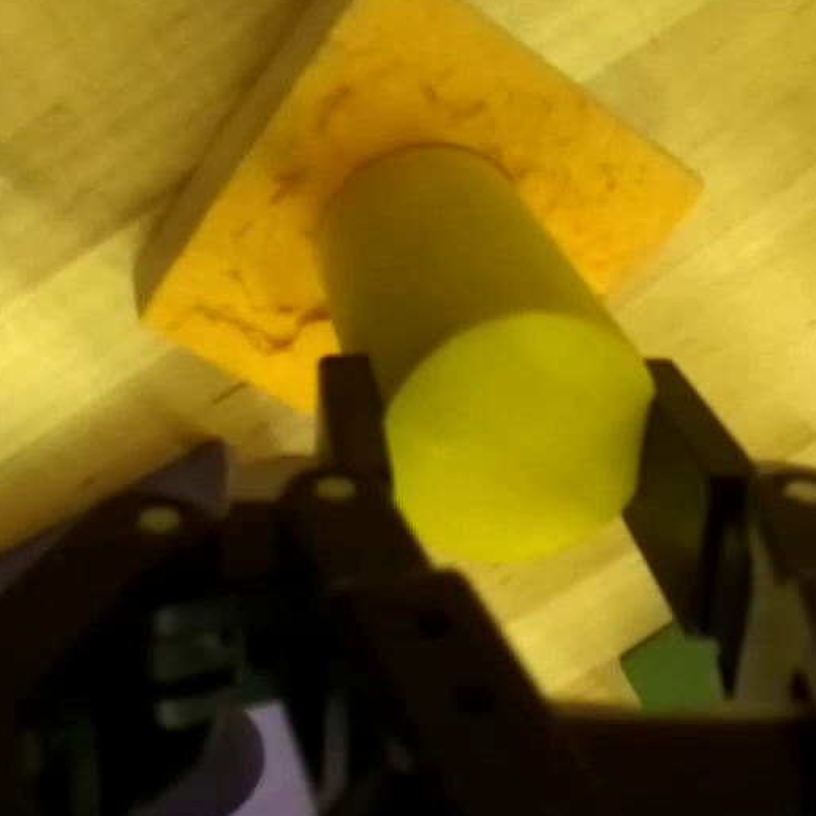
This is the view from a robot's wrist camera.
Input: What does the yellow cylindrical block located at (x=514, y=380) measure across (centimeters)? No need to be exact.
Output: 3
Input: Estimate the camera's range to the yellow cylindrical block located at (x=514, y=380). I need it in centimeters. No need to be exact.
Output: 15
